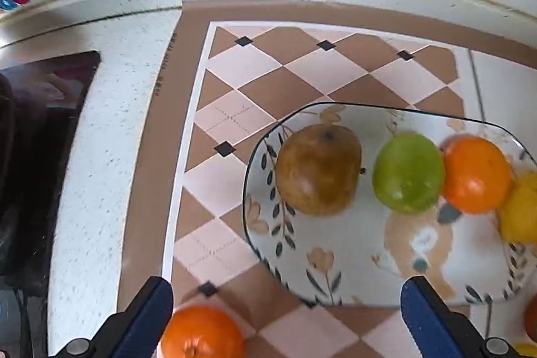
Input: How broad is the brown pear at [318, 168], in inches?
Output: about 2.6 in
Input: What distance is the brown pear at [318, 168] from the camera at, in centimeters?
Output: about 20.0 cm
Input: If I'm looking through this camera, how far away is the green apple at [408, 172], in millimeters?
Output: about 211 mm
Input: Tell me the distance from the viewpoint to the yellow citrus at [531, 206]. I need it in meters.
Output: about 0.196 m
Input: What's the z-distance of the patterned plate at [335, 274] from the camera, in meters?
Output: about 0.239 m
